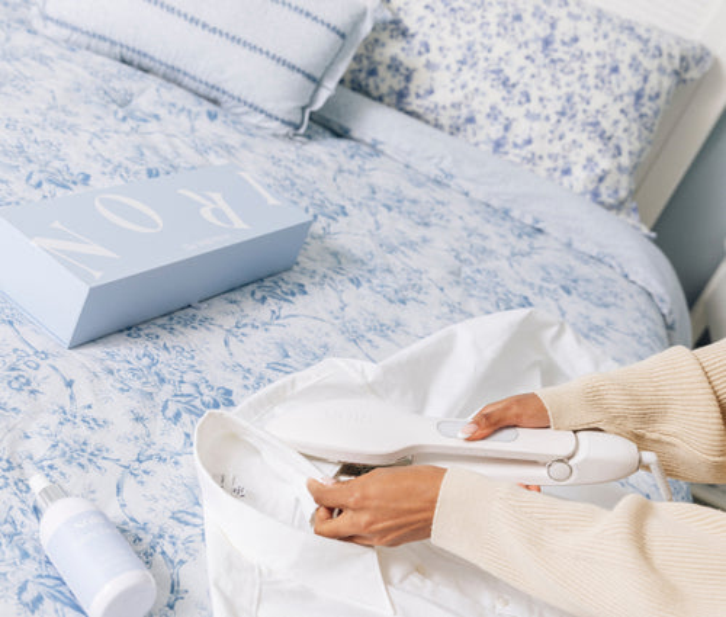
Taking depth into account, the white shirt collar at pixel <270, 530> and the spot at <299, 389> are 1 ft apart.
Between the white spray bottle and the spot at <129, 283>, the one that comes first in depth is the white spray bottle.
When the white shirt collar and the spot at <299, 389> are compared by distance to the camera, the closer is the white shirt collar.
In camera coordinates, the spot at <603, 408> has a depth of 5 ft.
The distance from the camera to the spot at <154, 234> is 5 ft.
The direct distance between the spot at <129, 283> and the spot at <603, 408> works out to 2 ft.
